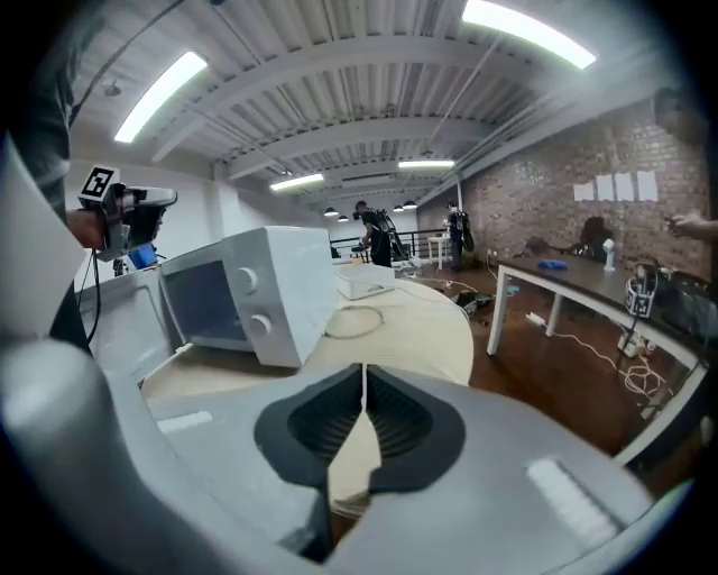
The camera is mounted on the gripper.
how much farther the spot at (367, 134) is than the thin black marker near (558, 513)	thin black marker not found
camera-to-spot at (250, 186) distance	3.09 meters
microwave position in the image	(249, 295)
